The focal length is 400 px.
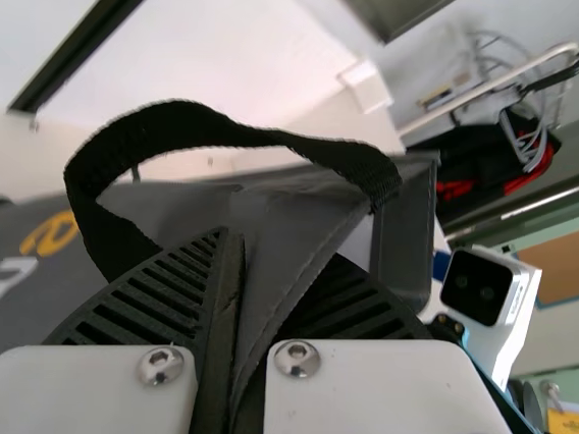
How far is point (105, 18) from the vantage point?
0.48m

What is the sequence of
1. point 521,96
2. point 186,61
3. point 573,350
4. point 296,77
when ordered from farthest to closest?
point 573,350
point 521,96
point 296,77
point 186,61

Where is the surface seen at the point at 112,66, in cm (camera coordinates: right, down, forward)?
(-25.7, -21.9, 56.3)

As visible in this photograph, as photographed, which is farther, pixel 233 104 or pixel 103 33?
pixel 233 104

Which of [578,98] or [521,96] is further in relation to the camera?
[578,98]

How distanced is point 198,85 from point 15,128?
0.29 meters

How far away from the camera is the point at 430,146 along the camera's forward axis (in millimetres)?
1359

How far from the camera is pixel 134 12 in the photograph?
1.605 feet

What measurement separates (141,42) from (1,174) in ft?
0.86

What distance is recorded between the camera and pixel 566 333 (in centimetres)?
221.8

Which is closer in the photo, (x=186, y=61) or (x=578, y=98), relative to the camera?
(x=186, y=61)

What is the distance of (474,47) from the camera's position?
129.7cm

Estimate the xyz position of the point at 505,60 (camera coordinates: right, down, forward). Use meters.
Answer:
(0.768, -0.557, 1.406)

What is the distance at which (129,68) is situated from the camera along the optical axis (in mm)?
580

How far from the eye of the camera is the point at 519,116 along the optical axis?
130.8 cm

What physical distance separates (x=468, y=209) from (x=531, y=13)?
660 millimetres

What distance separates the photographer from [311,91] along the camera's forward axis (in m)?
0.84

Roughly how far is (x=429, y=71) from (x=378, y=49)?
0.35 meters

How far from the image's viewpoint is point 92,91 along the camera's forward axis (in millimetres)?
596

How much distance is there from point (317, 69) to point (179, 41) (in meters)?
0.30

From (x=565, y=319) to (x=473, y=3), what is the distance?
1.95m

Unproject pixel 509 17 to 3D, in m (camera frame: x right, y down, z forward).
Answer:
(0.664, -0.602, 1.188)

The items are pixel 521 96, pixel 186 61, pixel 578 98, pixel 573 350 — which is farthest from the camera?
pixel 573 350
